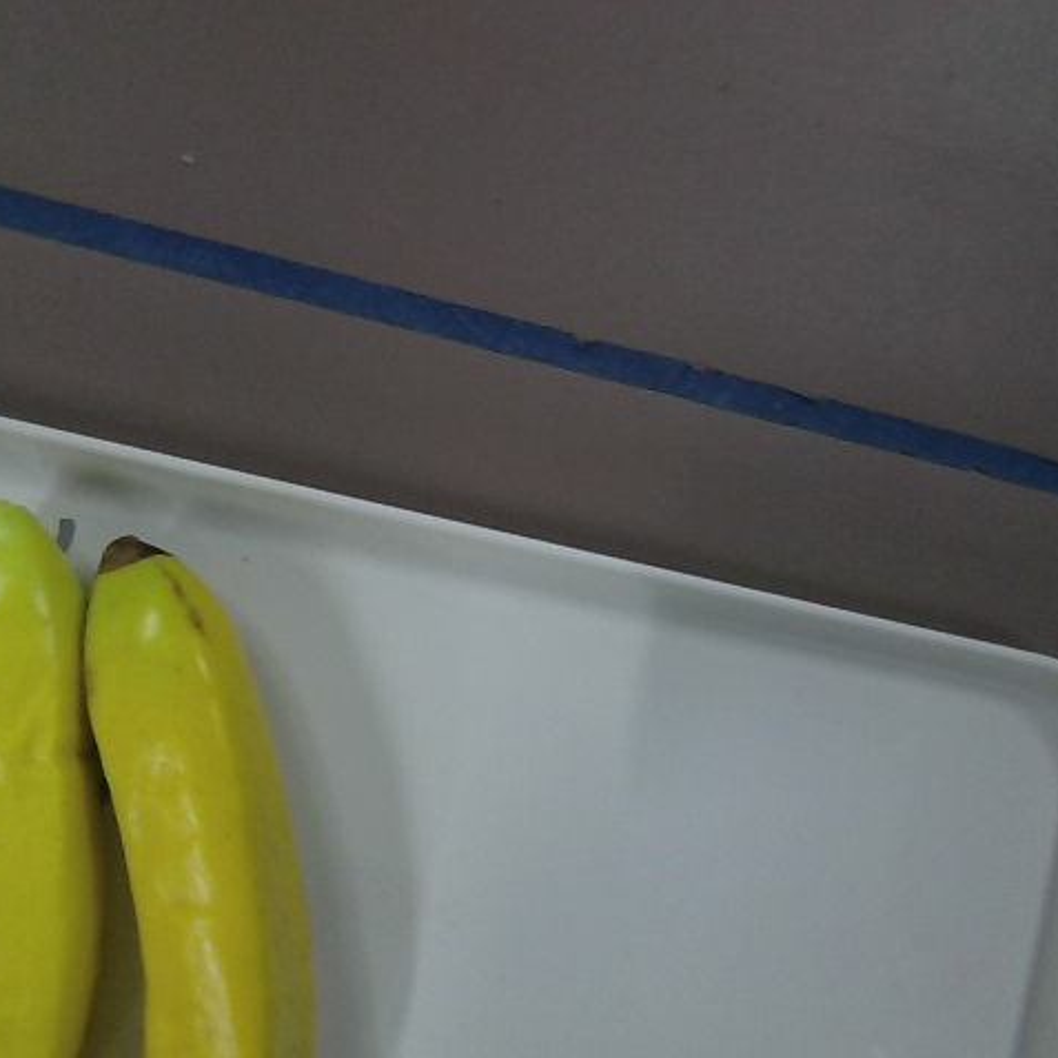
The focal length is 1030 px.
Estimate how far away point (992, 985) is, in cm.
27.7
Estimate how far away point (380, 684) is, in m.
0.257
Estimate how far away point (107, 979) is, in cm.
23.2
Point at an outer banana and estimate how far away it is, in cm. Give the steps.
Position in the image: (176, 715)
Edges: (115, 813), (280, 787)
Apparent span = √((280 − 115)² + (813 − 787)²) = 167 px
Actual span ≈ 3.4 cm
Depth = focal length × actual span / apparent span = 1030 × 3.4 / 167 = 21.0 cm
